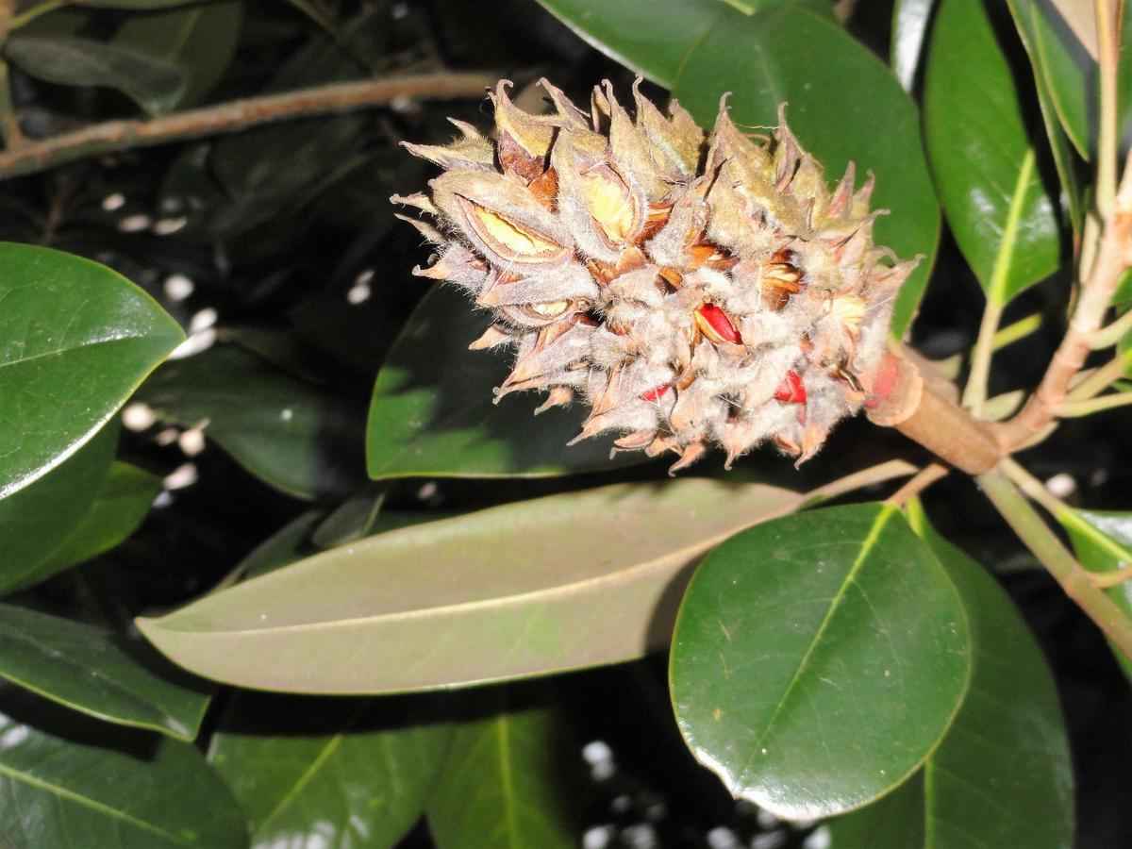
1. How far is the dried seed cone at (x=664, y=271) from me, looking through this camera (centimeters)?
That's 24.0 cm.
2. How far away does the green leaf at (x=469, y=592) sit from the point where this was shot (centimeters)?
Estimated at 32.5 cm.
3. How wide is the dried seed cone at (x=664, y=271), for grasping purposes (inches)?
Around 2.2 in across.
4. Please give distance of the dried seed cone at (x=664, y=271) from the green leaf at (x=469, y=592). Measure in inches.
Just about 4.3 in.
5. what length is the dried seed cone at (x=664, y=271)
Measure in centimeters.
Estimated 8.1 cm.
